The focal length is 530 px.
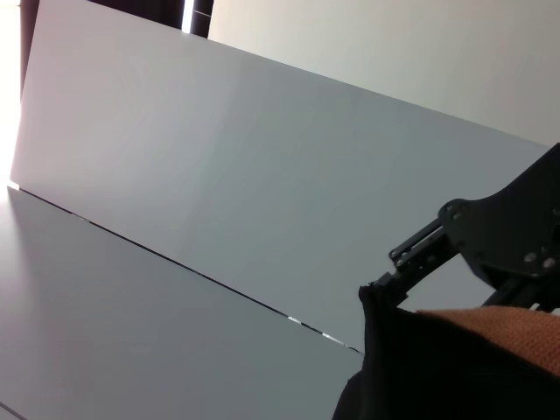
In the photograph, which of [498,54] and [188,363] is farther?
[498,54]

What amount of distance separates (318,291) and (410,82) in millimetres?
1764

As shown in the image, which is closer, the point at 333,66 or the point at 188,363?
the point at 188,363

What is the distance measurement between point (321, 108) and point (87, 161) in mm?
469

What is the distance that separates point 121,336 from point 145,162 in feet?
1.103

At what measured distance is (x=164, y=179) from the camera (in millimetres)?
960

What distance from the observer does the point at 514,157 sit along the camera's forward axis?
750 millimetres

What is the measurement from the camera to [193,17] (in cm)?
375.1

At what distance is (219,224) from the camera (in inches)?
36.71

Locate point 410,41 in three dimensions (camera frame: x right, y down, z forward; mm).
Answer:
(589, -740, 2319)

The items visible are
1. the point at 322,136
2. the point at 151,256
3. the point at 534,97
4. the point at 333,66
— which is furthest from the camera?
the point at 333,66

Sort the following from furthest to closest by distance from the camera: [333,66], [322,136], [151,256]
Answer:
[333,66]
[151,256]
[322,136]

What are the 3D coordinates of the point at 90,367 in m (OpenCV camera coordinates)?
(-0.240, 0.203, 0.702)

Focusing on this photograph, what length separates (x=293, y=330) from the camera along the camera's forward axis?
0.886m

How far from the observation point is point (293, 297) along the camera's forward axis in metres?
0.901

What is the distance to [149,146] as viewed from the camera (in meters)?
0.960

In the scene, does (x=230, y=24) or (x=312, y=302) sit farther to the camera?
(x=230, y=24)

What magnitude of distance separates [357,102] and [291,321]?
1.236 feet

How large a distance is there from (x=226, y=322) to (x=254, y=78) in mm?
399

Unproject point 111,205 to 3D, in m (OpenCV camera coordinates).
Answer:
(-0.307, -0.014, 1.011)

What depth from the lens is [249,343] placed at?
2.715 feet

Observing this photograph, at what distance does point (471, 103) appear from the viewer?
2279mm

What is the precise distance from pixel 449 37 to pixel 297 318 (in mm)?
1760
